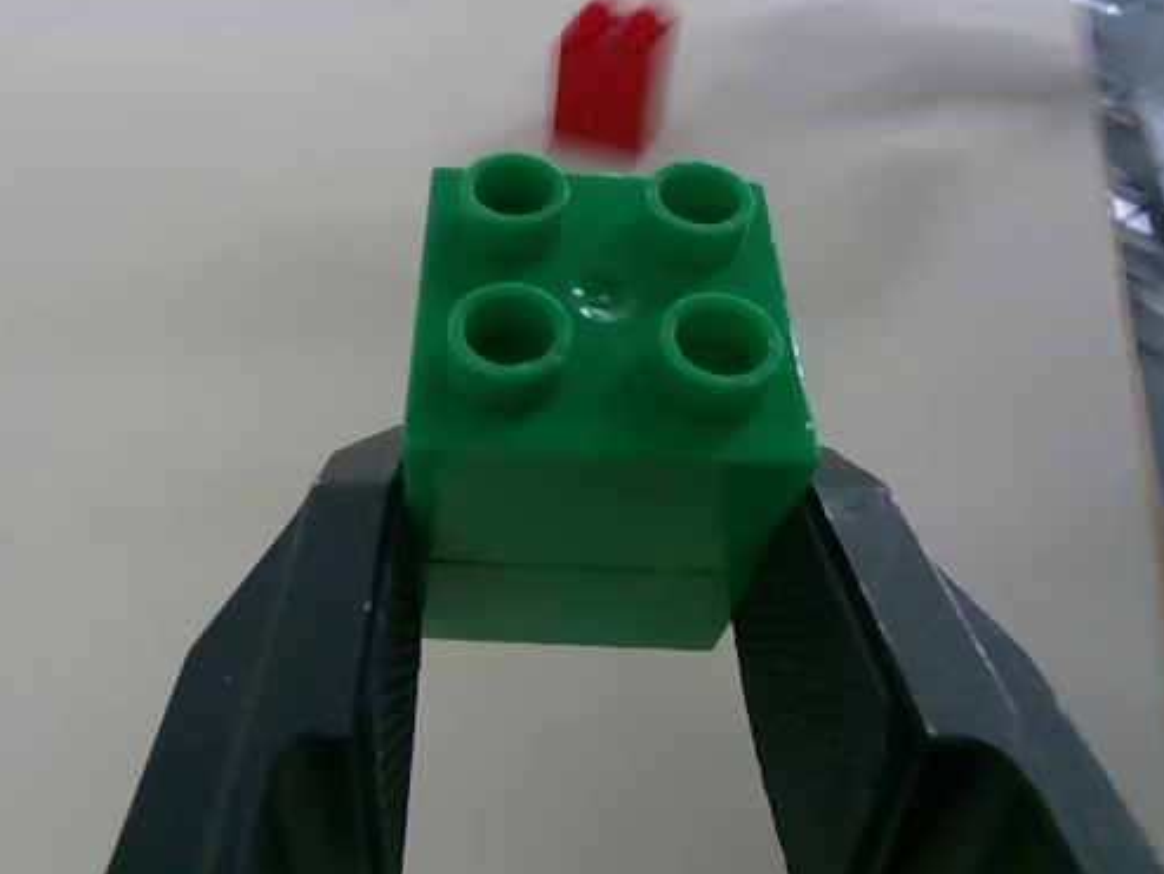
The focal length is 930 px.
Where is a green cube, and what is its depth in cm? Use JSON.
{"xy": [611, 451], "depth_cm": 7.2}
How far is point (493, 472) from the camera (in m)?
0.074
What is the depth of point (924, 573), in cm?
6.8
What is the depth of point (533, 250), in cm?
8.3
